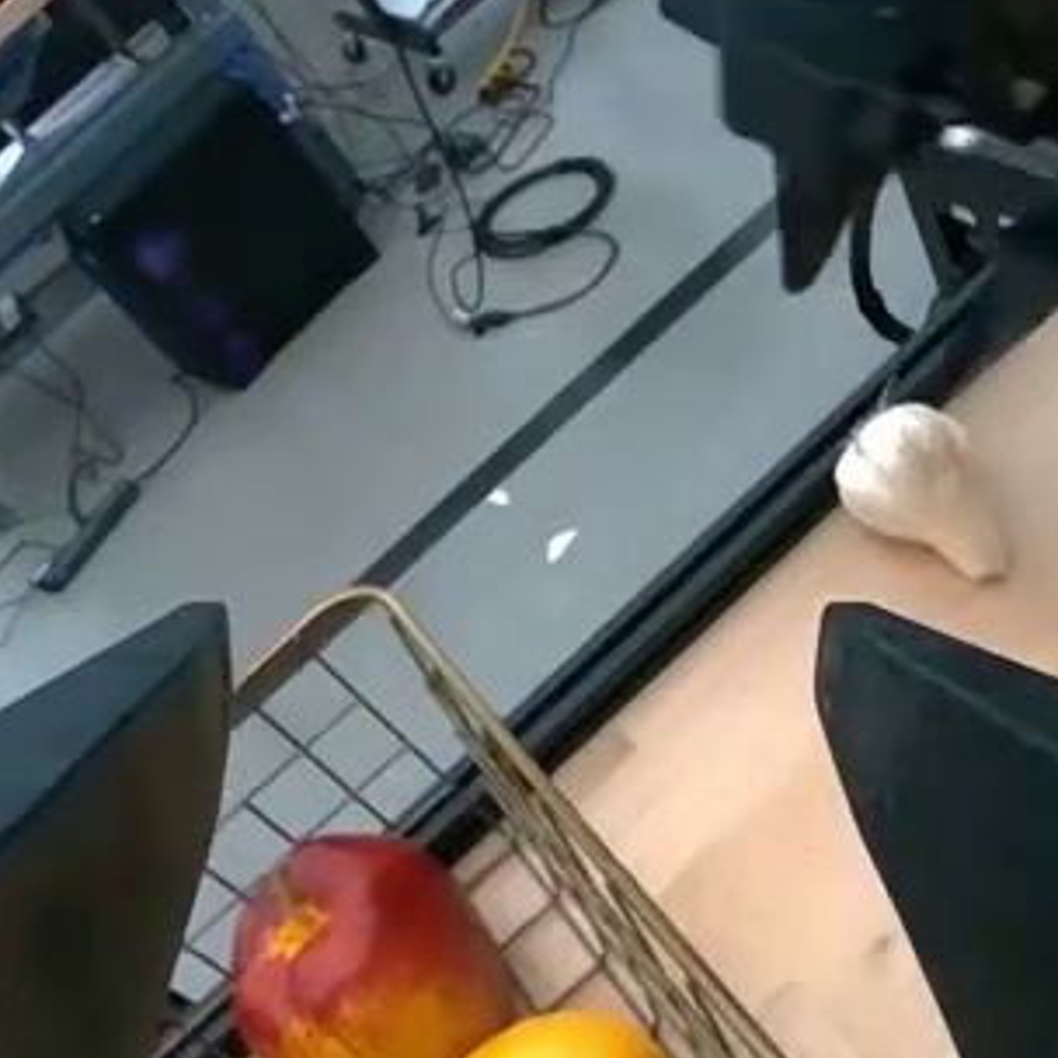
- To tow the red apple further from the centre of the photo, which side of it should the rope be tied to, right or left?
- Left
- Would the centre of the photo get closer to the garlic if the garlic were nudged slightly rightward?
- No
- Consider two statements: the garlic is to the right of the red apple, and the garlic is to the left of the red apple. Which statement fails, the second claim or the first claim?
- The second claim
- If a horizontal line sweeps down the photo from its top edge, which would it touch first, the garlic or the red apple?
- The garlic
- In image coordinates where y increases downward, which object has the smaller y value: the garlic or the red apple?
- The garlic
